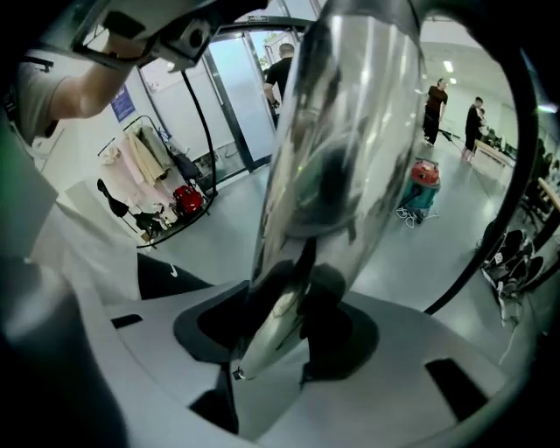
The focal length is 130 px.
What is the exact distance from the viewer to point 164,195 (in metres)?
1.471

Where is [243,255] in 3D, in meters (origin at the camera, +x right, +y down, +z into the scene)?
(-0.298, 0.324, 1.149)

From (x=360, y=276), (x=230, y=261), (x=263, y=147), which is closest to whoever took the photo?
(x=360, y=276)

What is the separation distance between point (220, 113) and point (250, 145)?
30.89 inches

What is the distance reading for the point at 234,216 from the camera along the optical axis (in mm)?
1605

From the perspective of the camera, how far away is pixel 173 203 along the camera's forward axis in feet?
5.276

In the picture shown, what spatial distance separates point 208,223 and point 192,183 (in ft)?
2.266

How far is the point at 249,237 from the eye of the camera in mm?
1285

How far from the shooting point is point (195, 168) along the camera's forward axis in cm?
149.8

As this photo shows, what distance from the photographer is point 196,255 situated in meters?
1.295

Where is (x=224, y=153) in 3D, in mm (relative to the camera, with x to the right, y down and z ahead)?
(-938, -1180, 2145)

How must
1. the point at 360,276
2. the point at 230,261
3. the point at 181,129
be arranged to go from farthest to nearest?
the point at 181,129 → the point at 230,261 → the point at 360,276

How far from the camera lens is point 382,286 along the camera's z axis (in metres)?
0.656

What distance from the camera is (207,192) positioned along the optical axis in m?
2.258

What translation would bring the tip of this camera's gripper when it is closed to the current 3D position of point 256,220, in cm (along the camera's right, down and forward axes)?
(-21.3, -4.3, 134.0)

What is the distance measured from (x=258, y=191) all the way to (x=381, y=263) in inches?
65.51

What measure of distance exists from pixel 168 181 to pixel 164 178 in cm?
7.6

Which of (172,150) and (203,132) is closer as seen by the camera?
(172,150)

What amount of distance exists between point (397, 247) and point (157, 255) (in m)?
2.773

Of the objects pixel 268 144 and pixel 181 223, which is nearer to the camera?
pixel 181 223

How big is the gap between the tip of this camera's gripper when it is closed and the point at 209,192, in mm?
2519

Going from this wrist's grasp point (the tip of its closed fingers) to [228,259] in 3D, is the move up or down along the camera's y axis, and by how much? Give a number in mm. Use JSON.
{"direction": "down", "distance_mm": 322}

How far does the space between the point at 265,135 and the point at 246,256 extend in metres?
2.258

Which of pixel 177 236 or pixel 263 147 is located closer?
pixel 177 236

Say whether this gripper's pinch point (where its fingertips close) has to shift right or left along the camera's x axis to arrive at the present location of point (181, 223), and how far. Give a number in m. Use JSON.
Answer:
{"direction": "left", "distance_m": 1.465}

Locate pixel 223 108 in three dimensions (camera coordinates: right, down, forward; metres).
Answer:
(-0.858, -1.797, 1.675)

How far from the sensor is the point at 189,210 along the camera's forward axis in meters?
1.664
